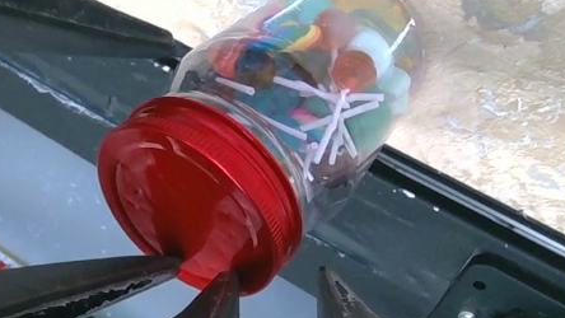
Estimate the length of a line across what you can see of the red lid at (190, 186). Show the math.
Actual size ≈ 5.7 cm
Edge pixels: (121, 125), (280, 266)
Size in pixels = √((280 − 121)² + (266 − 125)²) = 213 px
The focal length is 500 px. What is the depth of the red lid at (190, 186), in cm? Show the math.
Depth = focal length × actual size ÷ size in pixels = 500 × 5.7 ÷ 213 = 13.4 cm
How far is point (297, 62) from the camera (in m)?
0.15
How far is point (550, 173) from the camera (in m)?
0.22
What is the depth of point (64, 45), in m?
0.13
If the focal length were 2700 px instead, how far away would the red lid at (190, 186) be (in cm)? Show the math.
Depth = focal length × actual size ÷ size in pixels = 2700 × 5.7 ÷ 213 = 72.3 cm
